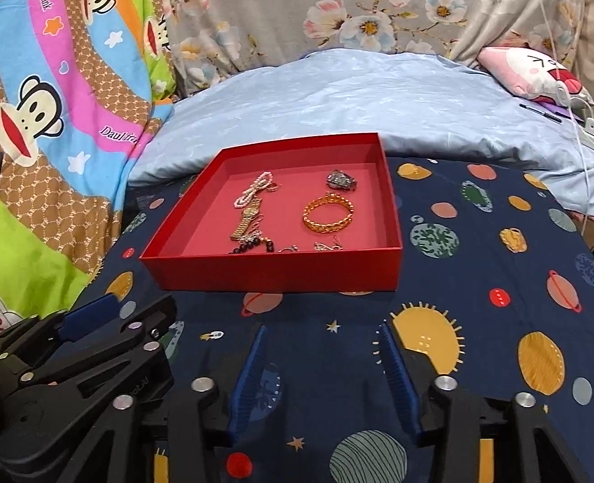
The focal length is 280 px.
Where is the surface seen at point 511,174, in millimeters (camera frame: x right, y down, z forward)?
(331, -114, 336)

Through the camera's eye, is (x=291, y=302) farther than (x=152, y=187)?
No

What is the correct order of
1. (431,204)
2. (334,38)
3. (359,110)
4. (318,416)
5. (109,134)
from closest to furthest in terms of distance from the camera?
(318,416), (431,204), (359,110), (109,134), (334,38)

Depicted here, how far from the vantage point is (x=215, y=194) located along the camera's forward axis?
40.0 centimetres

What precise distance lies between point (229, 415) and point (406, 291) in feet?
0.632

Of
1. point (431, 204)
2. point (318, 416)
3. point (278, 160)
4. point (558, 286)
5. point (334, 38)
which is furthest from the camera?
point (334, 38)

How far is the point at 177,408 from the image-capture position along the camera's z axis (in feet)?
0.204

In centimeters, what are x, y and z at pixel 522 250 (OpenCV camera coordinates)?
(23.7, 0.5, 22.6)

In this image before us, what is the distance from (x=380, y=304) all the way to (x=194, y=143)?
0.468 meters

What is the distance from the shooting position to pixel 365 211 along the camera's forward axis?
312 millimetres

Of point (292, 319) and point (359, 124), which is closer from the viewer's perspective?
point (292, 319)

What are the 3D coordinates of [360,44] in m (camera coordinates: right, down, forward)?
(0.235, -0.809, 0.917)

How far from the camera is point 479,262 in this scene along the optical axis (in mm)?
227

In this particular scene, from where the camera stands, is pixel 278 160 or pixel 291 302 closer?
pixel 291 302

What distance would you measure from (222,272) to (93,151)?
52.5cm

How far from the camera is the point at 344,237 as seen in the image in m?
0.287

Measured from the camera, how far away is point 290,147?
1.317ft

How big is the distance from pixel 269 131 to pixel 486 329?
0.443m

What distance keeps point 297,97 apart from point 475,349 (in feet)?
2.134

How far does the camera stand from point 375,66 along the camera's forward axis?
0.834m

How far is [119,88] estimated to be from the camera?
0.589 meters

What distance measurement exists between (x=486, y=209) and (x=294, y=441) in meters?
0.318

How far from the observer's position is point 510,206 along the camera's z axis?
27.9 centimetres
